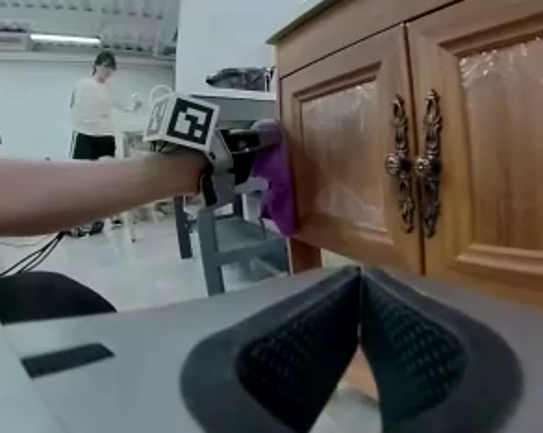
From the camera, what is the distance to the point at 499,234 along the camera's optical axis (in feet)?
0.640

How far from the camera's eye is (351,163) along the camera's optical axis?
1.138ft

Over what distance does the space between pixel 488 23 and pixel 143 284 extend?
1531 millimetres

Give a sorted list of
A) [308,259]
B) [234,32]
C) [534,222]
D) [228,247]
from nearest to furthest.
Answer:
[534,222]
[308,259]
[228,247]
[234,32]

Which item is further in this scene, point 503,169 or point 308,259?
point 308,259

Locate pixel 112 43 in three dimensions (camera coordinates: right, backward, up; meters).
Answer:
(-3.207, -4.570, 2.930)

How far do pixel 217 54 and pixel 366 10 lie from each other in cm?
328.9

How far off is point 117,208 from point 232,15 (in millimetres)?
3744

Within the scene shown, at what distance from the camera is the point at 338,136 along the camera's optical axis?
35.8 centimetres

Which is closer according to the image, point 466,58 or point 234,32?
point 466,58

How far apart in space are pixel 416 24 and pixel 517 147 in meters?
0.159

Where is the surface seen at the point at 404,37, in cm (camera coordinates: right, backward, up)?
(12.9, -22.1, 18.0)

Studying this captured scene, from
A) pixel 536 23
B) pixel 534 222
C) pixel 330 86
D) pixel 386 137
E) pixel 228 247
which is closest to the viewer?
pixel 536 23

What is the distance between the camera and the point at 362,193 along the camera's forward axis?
13.39 inches

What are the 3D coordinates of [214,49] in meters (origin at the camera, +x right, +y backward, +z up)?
(-0.776, -2.960, 1.876)

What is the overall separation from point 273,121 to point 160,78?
229.20 inches

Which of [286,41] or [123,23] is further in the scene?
[123,23]

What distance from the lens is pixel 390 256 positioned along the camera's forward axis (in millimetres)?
313

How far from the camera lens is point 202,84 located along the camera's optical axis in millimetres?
2848

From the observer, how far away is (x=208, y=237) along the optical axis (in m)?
1.039

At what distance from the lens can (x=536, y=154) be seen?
148 millimetres

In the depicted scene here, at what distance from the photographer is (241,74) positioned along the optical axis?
2280mm

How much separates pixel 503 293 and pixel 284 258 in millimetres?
1156
